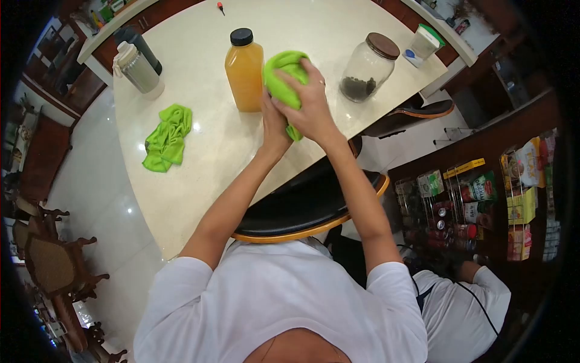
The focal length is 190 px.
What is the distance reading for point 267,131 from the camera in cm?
35.6

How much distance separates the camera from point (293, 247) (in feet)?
1.204

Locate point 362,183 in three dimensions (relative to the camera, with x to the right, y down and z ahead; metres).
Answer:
(0.133, 0.008, 0.299)

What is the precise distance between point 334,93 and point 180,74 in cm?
50.0

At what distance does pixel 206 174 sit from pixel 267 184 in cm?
15.7

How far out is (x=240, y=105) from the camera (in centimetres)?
42.2

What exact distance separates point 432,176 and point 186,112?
44.71 inches

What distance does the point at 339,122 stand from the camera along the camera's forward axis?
0.484 metres

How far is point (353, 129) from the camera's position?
478 millimetres

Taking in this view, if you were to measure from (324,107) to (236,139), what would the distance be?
25.3 cm

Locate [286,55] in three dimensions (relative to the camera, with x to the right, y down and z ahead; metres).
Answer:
(0.002, -0.206, 0.261)

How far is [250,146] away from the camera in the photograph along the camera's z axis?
450 mm

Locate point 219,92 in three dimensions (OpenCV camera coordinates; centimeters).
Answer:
(-18.7, -24.5, 46.5)

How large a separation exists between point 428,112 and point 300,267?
0.658 meters

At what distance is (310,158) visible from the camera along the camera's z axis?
1.499 feet

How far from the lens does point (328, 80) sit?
1.673 ft

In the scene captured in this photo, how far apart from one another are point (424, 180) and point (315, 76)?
35.38 inches

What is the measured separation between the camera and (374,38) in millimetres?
299
